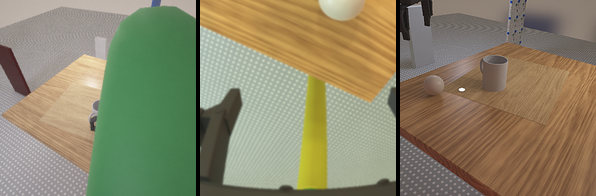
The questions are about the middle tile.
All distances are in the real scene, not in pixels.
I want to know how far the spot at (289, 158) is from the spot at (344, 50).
179.4 cm
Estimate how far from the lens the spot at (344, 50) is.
28.7 cm
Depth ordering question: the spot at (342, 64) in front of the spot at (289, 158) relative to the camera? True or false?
true
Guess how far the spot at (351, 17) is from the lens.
21.0 cm
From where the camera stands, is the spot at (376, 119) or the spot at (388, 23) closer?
the spot at (388, 23)
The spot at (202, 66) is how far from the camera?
134.5 cm
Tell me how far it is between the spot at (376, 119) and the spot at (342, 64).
135.7 cm
